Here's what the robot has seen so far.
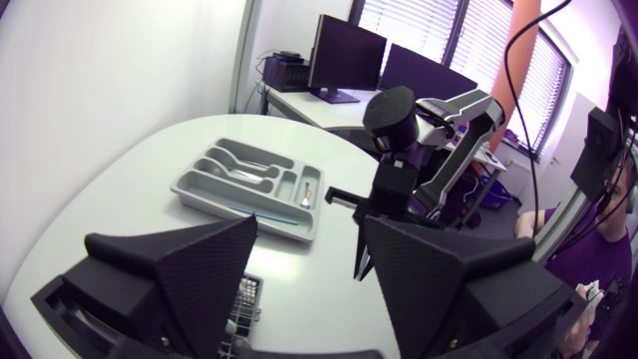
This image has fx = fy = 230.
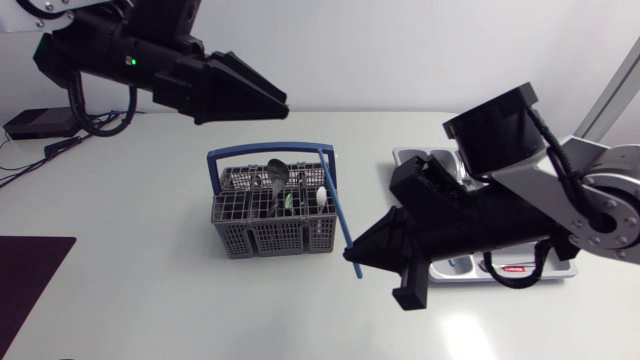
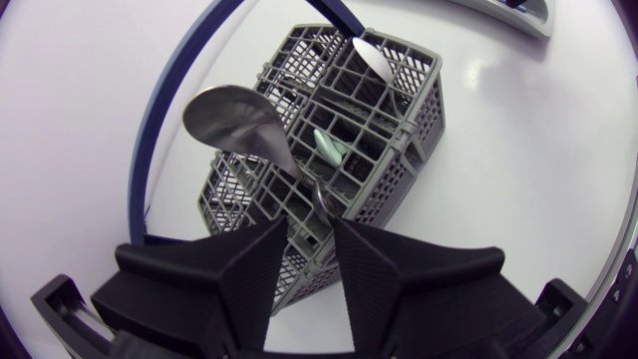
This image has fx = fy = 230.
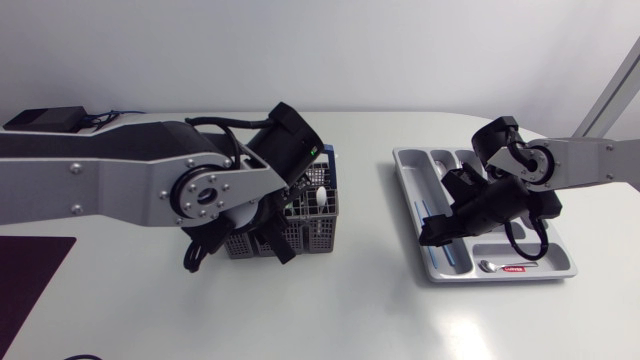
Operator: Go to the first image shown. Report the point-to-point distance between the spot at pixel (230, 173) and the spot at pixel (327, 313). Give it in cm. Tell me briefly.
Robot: Roughly 43.6 centimeters in a straight line.
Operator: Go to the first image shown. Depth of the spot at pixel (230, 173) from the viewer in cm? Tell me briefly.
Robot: It's about 60.4 centimeters away.
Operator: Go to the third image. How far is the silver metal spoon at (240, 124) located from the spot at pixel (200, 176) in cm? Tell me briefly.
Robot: Roughly 41.6 centimeters in a straight line.
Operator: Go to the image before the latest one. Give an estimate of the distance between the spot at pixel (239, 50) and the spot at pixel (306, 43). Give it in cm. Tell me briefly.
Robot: Around 39.1 centimeters.
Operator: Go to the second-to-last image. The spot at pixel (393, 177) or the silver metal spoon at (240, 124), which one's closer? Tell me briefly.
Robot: Looks like the silver metal spoon at (240, 124).
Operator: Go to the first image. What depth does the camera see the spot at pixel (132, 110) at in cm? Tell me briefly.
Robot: The spot at pixel (132, 110) sits about 58.7 centimeters away.
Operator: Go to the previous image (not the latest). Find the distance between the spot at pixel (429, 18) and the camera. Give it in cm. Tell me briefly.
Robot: Depth: 23.2 centimeters.
